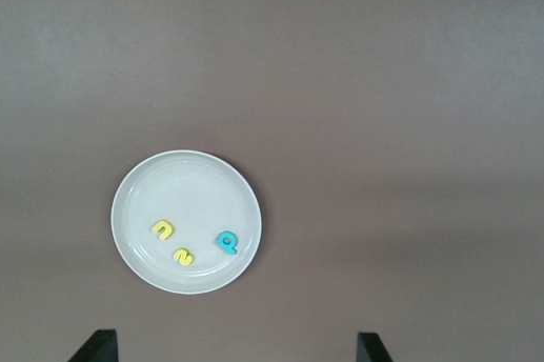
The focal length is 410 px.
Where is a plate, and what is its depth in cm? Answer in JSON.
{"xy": [186, 223], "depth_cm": 55.8}
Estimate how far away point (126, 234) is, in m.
0.554
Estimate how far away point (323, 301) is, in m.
0.590
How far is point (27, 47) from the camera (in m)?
0.512
